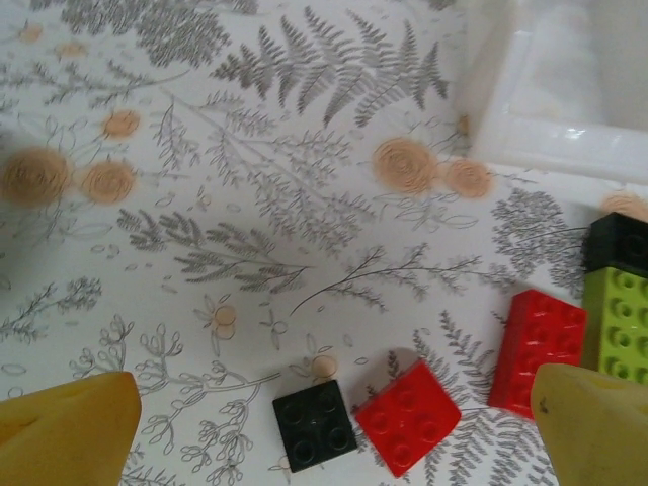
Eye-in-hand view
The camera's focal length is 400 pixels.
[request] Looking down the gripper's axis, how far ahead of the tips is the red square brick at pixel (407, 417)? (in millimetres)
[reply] 59 mm
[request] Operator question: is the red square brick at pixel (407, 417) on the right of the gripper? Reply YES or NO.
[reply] YES
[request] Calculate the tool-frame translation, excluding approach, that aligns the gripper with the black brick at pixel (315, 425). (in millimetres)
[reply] left: 7 mm, down: 78 mm
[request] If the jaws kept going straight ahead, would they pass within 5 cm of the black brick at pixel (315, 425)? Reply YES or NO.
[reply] NO
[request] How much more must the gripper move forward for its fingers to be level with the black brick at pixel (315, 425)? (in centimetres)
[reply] 5.3 cm
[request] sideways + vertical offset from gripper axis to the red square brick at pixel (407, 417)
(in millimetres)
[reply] right: 35 mm, down: 80 mm
